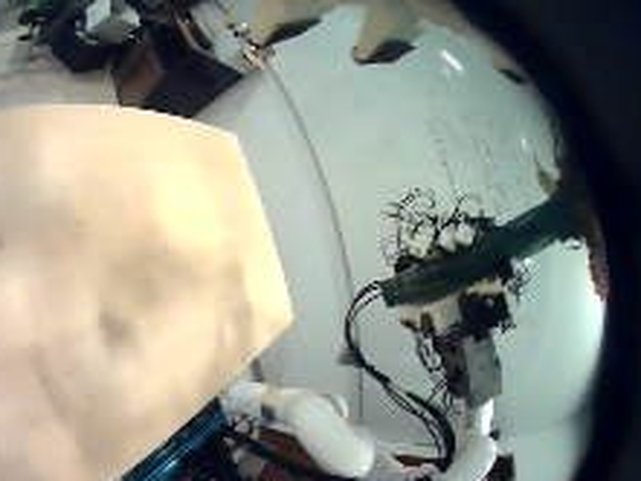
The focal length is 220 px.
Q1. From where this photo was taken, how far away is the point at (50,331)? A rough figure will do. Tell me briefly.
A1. It's 121 millimetres away.

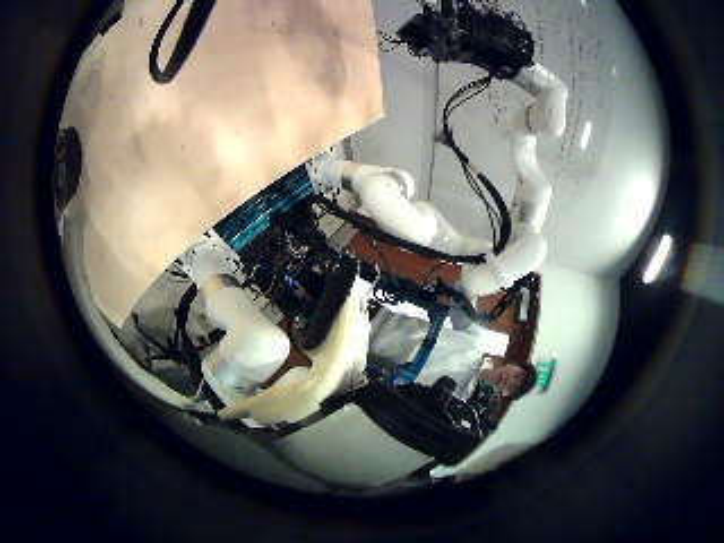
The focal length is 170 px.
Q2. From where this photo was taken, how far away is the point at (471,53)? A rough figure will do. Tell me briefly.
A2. It's 243 millimetres away.

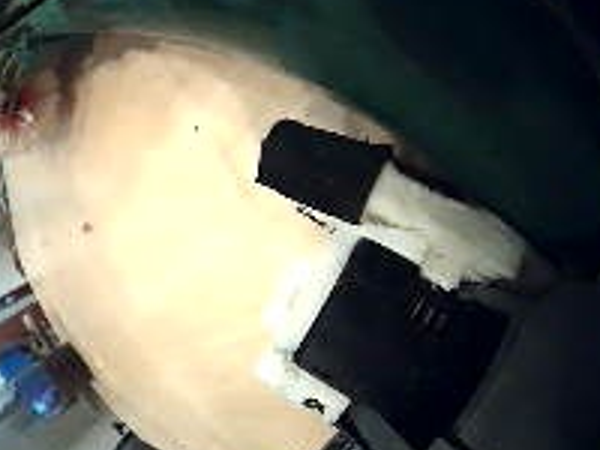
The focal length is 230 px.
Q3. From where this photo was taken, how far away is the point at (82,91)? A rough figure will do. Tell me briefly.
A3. It's 82 millimetres away.

